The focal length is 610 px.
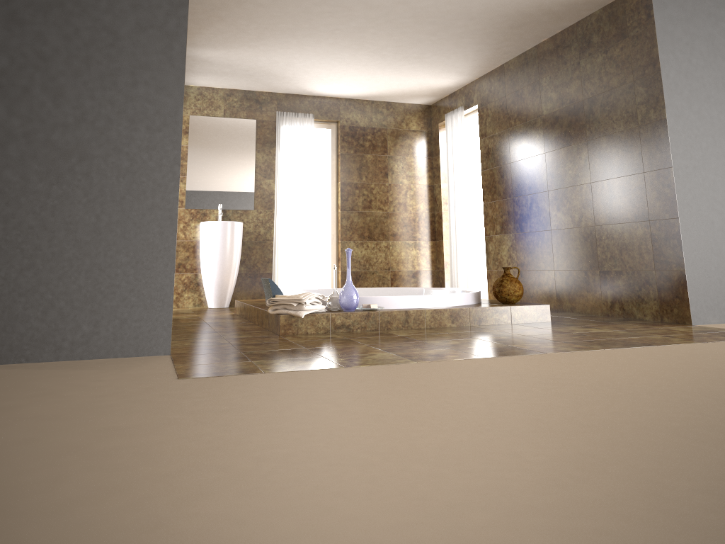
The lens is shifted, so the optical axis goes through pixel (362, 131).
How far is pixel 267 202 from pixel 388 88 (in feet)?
6.49

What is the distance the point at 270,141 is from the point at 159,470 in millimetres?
6104

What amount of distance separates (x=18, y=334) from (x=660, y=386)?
8.87 ft

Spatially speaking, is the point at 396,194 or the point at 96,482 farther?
the point at 396,194

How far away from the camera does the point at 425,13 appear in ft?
17.0

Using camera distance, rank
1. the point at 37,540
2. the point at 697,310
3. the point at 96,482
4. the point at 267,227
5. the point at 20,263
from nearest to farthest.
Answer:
the point at 37,540 < the point at 96,482 < the point at 20,263 < the point at 697,310 < the point at 267,227

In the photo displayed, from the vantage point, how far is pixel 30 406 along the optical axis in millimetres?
1918

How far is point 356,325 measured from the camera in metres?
3.97

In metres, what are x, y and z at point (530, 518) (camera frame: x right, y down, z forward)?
(0.28, 0.65, 1.02)

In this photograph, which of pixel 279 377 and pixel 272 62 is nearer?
pixel 279 377

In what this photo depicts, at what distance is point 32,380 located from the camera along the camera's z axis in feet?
7.80

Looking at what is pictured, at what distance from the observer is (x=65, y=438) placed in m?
1.54

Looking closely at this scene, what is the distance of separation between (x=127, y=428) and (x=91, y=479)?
1.34ft

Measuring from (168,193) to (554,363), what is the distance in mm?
2018

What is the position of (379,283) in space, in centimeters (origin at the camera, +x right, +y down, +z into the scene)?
(21, 185, 741)

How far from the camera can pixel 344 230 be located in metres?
7.40

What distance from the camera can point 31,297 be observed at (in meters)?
2.87

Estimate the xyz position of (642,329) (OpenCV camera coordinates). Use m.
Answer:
(1.77, 1.25, 3.86)

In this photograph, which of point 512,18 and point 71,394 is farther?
point 512,18

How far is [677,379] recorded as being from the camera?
7.29ft

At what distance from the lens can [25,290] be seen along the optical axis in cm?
286

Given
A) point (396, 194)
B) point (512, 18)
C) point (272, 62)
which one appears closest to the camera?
point (512, 18)

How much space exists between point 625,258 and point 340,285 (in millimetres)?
3540
